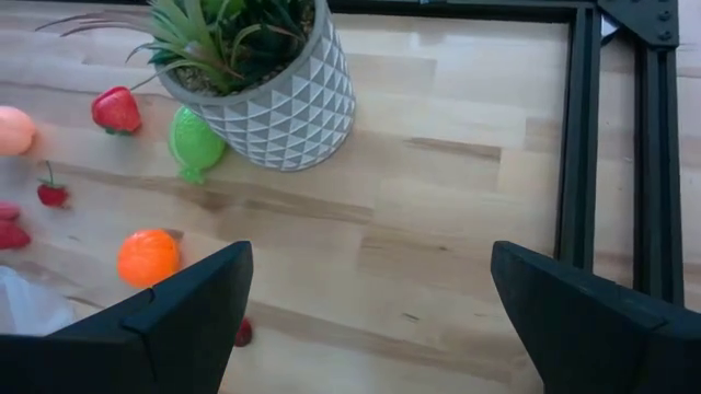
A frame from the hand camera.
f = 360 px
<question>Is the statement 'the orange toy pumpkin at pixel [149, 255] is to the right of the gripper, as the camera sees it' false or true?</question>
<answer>false</answer>
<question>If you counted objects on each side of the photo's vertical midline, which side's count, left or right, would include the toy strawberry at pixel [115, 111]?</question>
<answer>left</answer>
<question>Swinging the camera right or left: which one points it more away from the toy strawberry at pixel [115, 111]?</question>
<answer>right</answer>
